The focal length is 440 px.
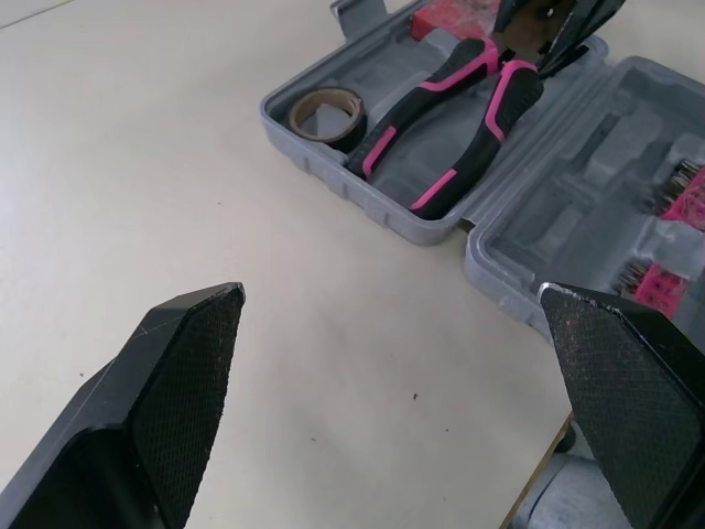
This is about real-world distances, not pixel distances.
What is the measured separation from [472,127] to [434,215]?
0.078m

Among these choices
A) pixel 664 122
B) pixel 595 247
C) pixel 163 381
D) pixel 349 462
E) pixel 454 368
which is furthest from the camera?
pixel 664 122

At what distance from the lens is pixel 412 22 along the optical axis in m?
0.282

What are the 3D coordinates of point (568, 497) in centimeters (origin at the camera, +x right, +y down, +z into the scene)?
(9.6, 10.4, 18.9)

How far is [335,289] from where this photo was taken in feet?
0.627

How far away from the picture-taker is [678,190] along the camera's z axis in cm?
22.0

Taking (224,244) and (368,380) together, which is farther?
(224,244)

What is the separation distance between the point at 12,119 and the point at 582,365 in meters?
0.289

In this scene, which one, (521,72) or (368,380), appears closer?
(368,380)

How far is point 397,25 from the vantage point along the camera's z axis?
27.6 centimetres

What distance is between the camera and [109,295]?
183 mm

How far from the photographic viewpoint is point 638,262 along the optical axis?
19.8 cm

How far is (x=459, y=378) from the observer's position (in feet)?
0.574

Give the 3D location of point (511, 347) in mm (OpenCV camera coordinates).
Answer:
(67, 36, 183)

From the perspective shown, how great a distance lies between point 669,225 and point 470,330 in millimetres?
114

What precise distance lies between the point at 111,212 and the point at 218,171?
5.4cm

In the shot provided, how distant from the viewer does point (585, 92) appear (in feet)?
0.815

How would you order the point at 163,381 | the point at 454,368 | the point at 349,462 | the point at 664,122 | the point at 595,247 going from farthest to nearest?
1. the point at 664,122
2. the point at 595,247
3. the point at 454,368
4. the point at 349,462
5. the point at 163,381

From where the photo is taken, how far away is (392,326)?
0.184 meters

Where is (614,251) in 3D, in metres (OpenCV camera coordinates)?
(0.125, -0.006, 0.206)

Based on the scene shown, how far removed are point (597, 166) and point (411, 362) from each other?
0.146 metres

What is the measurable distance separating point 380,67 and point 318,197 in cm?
10.5
